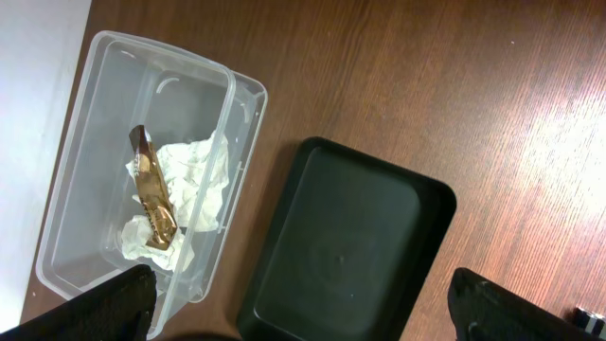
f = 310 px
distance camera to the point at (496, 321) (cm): 7.2
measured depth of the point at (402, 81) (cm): 37.3
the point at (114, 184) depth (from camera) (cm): 45.6
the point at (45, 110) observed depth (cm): 46.1
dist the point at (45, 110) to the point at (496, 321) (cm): 59.5
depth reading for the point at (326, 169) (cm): 39.2
